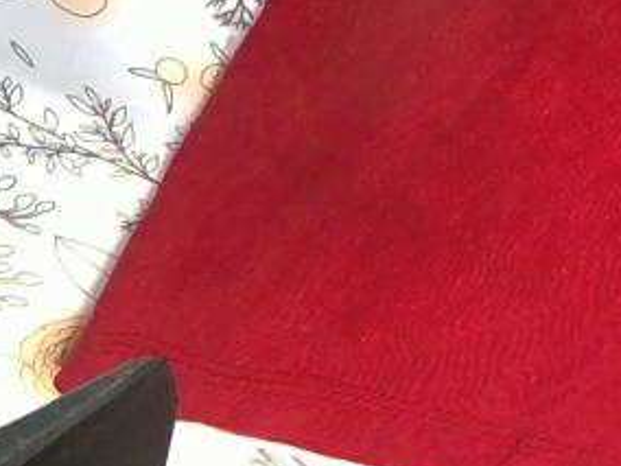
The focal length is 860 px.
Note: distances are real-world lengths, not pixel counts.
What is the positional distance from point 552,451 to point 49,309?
0.15 m

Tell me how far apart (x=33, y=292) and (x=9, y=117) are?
4.8cm

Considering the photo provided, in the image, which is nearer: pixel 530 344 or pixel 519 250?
pixel 519 250

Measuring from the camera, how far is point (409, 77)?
0.586ft

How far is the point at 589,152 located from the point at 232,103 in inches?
3.13

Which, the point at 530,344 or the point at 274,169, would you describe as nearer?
the point at 274,169

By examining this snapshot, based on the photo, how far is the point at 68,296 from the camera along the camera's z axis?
217 mm

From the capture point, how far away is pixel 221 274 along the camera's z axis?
0.21 m

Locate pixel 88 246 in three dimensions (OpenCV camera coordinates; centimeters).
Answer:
(-5.1, 0.3, 20.7)

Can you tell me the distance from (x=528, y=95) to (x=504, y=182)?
0.02 m

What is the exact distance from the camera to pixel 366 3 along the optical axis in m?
0.17

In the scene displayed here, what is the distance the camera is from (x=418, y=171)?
0.19 meters

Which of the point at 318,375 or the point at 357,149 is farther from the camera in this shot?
the point at 318,375

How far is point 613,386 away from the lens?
0.789ft

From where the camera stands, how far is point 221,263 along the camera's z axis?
208mm

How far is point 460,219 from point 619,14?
0.193 ft

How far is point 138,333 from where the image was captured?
0.22 metres

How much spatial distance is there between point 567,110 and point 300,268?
73 millimetres

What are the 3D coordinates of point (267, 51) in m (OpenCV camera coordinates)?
(-0.008, -0.036, 0.175)

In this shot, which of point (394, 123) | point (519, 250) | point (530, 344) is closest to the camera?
point (394, 123)

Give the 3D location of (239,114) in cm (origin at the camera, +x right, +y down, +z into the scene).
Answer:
(-1.4, -2.4, 18.4)

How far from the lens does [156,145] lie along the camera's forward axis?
0.624ft

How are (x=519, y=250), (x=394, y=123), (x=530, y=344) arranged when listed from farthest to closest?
(x=530, y=344) → (x=519, y=250) → (x=394, y=123)
